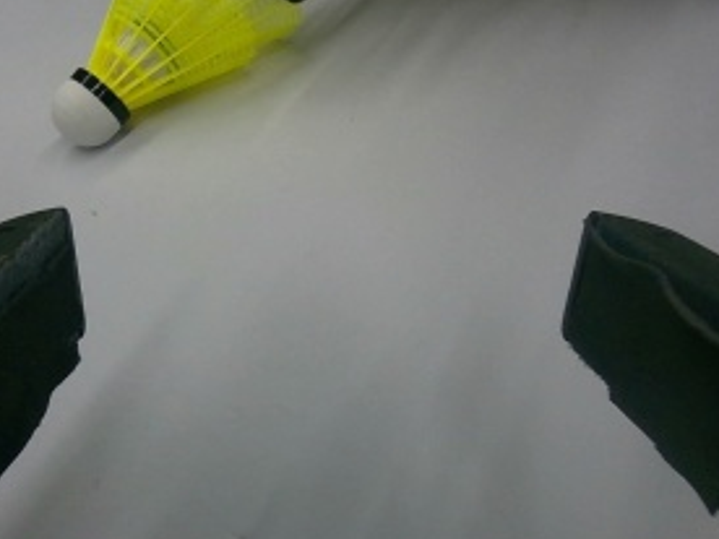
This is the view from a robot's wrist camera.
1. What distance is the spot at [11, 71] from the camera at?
10.4 in
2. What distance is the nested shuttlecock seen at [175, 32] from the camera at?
8.4 in
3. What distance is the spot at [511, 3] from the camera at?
10.8 in
